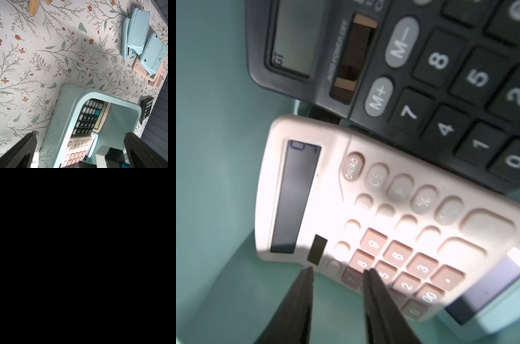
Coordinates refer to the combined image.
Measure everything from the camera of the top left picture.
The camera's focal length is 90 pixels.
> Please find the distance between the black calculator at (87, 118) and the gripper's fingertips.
18.9 cm.
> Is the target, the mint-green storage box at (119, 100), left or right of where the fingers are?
Right.
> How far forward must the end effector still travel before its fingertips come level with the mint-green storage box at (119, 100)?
10.1 cm.
